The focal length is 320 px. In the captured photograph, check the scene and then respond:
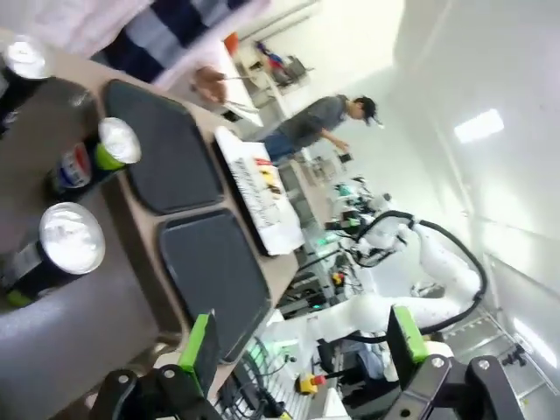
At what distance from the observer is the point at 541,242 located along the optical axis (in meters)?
2.492

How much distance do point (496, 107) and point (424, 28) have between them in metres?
1.293

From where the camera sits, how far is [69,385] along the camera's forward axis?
0.734 feet

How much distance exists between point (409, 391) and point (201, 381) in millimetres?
69

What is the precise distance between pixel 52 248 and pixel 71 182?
0.135m

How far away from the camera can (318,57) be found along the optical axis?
12.074ft

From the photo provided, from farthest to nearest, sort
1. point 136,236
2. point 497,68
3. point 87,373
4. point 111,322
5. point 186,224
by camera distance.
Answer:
point 497,68
point 186,224
point 136,236
point 111,322
point 87,373

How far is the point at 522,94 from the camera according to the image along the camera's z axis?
6.572 feet

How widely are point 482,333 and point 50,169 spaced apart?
497.2 centimetres

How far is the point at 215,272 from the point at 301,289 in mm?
2569

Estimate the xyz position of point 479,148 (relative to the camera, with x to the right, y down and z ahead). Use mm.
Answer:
(2149, -864, 2987)

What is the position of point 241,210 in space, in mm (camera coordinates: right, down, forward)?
(-119, -42, 837)

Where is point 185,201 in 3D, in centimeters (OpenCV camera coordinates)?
(-19.1, -4.6, 57.8)

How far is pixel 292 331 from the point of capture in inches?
42.51

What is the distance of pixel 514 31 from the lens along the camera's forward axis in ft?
5.547

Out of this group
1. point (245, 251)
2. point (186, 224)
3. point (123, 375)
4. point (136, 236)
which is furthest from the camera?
point (245, 251)

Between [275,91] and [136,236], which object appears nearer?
[136,236]

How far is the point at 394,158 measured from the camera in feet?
13.323

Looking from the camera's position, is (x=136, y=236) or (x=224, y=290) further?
(x=224, y=290)

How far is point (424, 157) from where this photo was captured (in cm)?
399.0

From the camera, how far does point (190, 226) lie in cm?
56.4

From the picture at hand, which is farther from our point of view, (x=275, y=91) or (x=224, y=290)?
(x=275, y=91)

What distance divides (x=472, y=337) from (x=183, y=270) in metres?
4.683
